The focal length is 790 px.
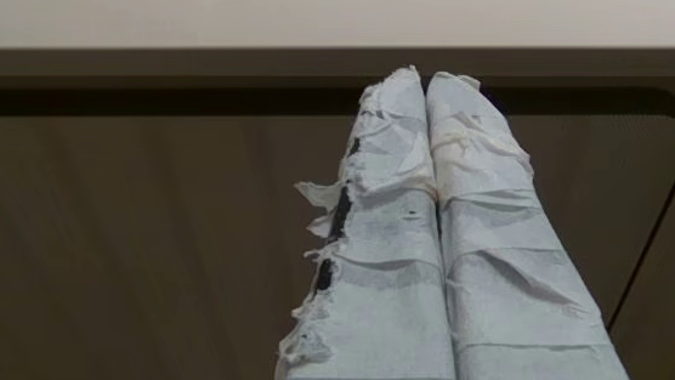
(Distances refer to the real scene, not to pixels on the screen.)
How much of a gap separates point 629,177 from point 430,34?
0.249 feet

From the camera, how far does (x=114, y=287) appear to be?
284 mm

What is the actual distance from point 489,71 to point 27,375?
250mm

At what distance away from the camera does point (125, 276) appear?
0.278 meters

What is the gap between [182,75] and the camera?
0.212 meters

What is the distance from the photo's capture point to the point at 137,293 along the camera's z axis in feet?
0.939

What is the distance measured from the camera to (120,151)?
226mm

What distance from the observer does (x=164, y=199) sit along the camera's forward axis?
0.242 m

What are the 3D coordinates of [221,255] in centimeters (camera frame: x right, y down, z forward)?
(-3.8, 2.1, 26.5)

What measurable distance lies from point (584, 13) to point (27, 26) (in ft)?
0.478

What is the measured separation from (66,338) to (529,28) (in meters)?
0.219

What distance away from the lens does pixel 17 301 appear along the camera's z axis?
297 millimetres

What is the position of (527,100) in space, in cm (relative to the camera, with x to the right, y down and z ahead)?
(5.1, -2.4, 21.0)

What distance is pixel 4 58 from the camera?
203 mm

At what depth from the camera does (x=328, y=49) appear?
19.8 centimetres

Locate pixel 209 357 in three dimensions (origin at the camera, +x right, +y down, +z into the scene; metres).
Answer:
(-0.051, 0.067, 0.323)

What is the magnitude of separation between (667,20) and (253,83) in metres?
0.110

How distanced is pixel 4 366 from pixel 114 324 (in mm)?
69
